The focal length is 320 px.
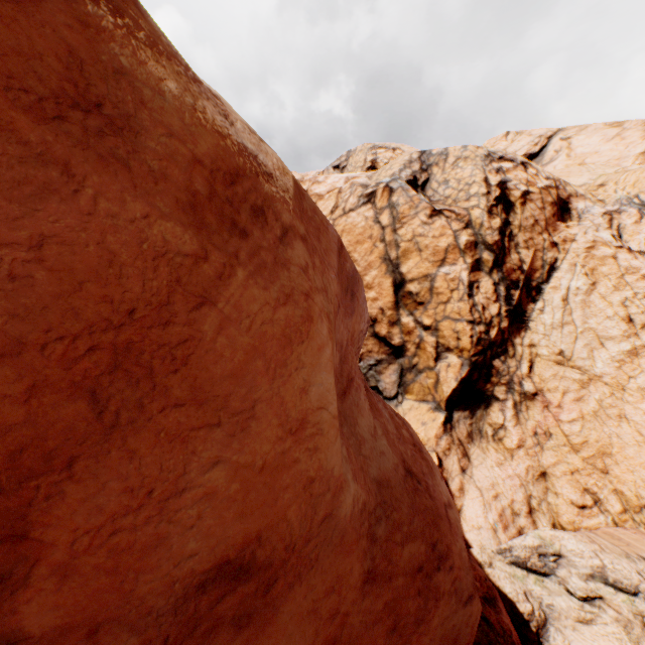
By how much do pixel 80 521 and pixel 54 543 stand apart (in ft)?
0.38

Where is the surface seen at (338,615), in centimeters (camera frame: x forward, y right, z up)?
(275, 13, -250)

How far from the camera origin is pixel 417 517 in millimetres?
3889

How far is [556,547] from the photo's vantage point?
13.9 m

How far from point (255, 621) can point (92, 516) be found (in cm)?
145

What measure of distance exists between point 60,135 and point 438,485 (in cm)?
617

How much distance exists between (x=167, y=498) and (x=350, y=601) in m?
2.23

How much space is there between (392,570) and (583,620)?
52.9ft

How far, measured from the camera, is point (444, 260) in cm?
1989

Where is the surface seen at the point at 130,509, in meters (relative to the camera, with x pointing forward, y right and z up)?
(1.58, -0.94, -0.92)

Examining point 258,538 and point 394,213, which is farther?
point 394,213

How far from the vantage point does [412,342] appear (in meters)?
20.8

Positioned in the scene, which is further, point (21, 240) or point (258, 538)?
point (258, 538)

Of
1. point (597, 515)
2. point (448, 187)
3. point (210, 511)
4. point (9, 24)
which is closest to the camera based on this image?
point (9, 24)

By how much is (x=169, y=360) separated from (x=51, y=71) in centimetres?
124

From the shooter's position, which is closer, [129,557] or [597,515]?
[129,557]

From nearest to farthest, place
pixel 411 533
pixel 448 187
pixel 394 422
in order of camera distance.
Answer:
1. pixel 411 533
2. pixel 394 422
3. pixel 448 187

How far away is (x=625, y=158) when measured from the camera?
44.2 m

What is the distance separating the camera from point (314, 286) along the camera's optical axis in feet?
8.33

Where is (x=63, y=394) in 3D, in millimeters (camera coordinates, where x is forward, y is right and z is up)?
(1325, -1062, -296)

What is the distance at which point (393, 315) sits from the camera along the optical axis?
838 inches

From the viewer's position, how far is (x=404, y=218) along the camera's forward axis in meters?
20.7

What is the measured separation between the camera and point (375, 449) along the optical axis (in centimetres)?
396
